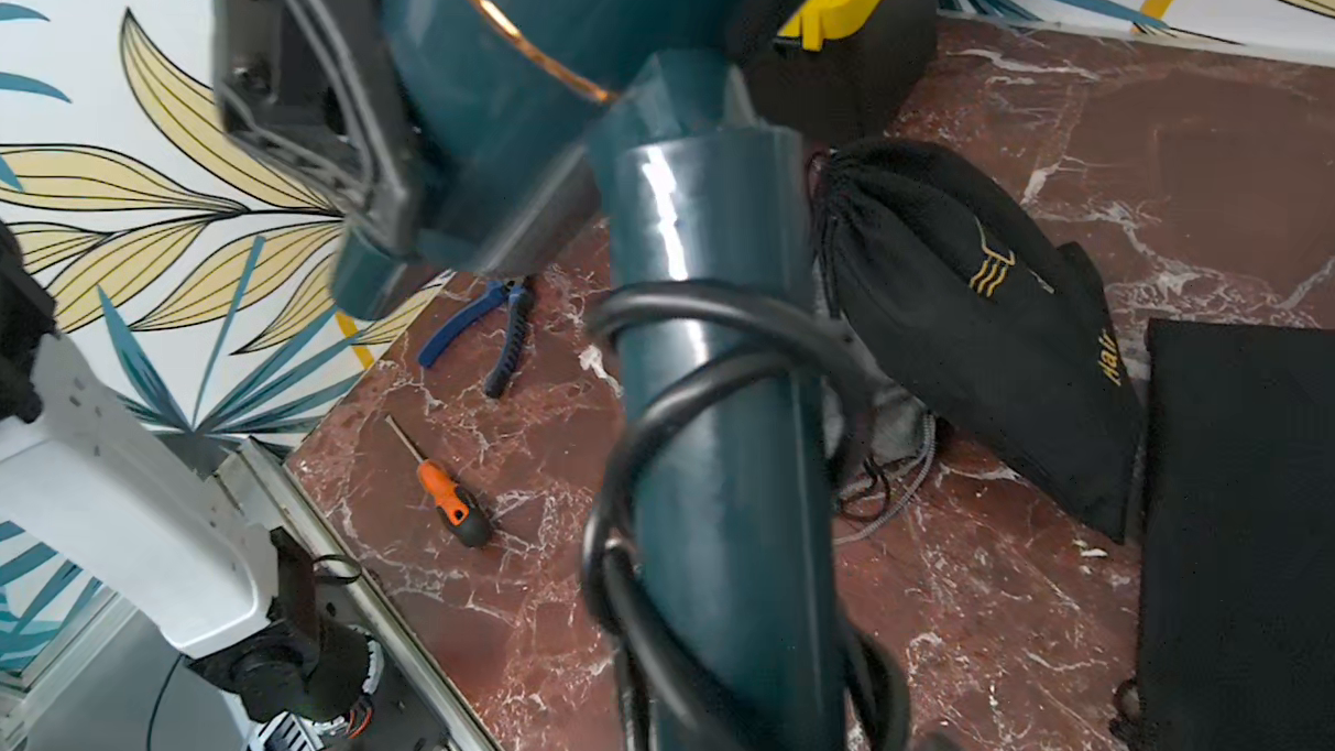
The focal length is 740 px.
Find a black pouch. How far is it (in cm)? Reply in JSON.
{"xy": [973, 307], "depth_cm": 39.5}
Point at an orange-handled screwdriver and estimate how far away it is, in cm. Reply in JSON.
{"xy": [467, 522], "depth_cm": 57.6}
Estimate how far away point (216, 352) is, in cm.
72.7
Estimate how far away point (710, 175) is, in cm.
11.0
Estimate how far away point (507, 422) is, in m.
0.654
